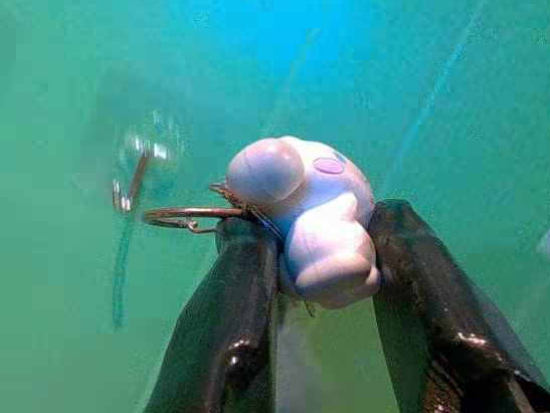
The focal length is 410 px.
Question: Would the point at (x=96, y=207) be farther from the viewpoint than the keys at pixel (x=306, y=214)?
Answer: Yes.

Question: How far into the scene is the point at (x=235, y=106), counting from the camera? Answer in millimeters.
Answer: Roughly 152 mm.

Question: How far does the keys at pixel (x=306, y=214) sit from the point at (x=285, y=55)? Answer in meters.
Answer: Roughly 0.08 m.

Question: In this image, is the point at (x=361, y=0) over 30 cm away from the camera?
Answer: No.

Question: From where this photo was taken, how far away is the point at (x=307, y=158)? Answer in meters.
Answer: Roughly 0.09 m.

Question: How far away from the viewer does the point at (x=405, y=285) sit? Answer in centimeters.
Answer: Roughly 7 cm.

